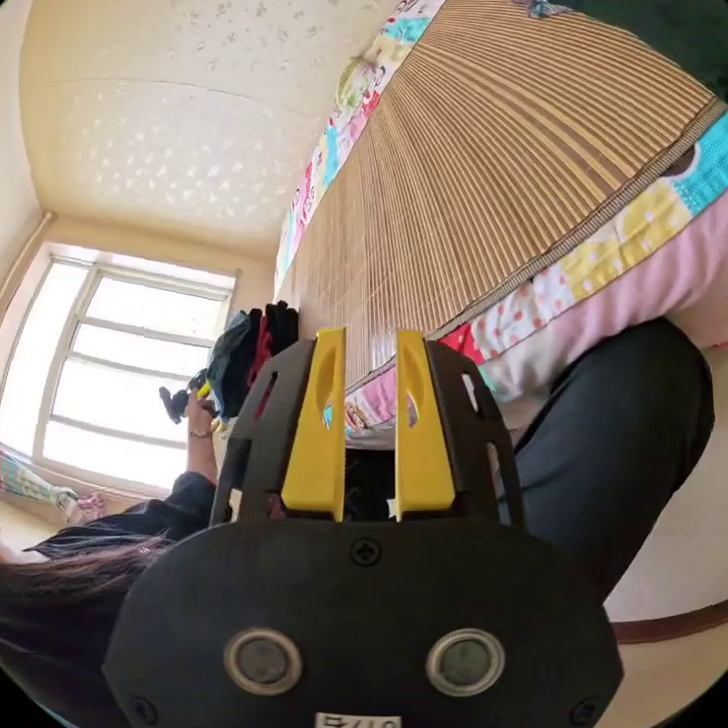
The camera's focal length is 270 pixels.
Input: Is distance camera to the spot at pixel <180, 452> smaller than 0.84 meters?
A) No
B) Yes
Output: A
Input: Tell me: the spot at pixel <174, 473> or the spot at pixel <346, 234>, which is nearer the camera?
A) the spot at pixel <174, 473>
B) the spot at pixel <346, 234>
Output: B
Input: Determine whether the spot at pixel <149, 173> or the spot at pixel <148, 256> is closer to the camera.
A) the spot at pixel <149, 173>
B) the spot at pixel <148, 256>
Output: A
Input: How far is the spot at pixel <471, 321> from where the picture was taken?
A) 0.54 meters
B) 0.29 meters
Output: B
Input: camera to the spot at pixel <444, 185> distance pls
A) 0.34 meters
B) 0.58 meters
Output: A
